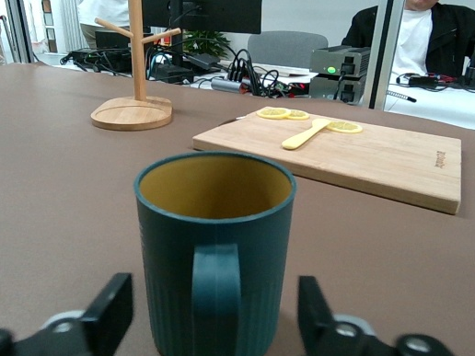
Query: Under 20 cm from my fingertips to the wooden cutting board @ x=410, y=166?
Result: no
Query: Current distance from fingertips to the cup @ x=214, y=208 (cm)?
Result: 7.4 cm
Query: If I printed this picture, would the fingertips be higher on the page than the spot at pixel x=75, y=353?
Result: yes
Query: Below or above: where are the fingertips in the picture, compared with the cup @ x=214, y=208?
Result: below
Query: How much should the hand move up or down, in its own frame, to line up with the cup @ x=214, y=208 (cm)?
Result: 2.9 cm up
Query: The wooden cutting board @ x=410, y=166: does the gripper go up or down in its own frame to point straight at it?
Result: up
